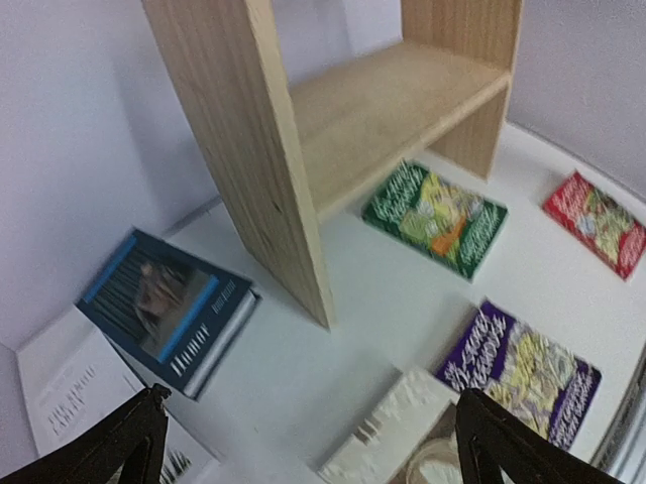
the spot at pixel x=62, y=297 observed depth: 50 cm
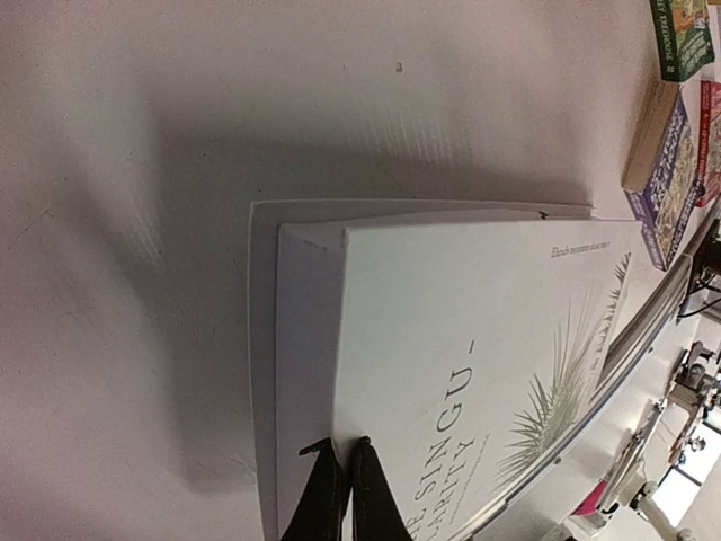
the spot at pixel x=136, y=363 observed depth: 14 cm
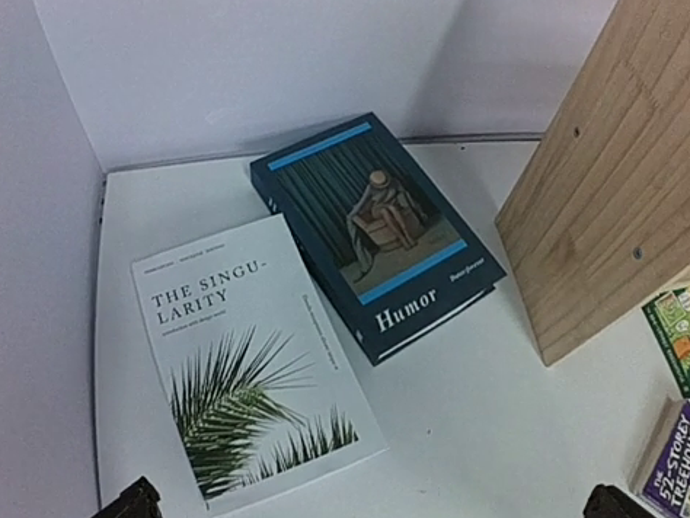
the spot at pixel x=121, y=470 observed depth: 43 cm
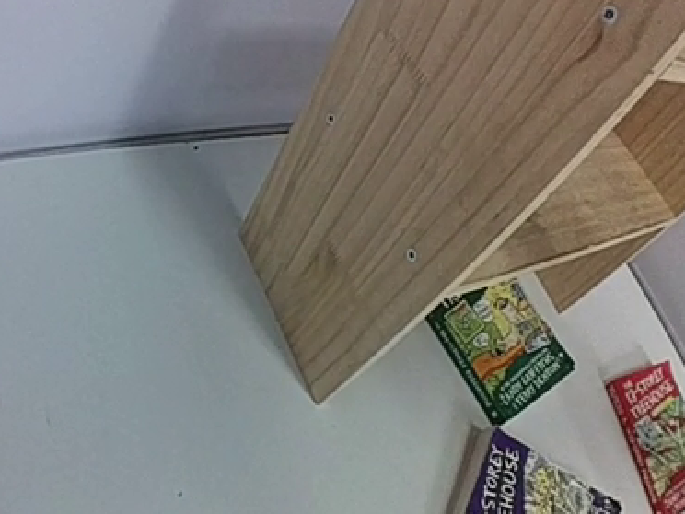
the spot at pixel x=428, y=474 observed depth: 59 cm
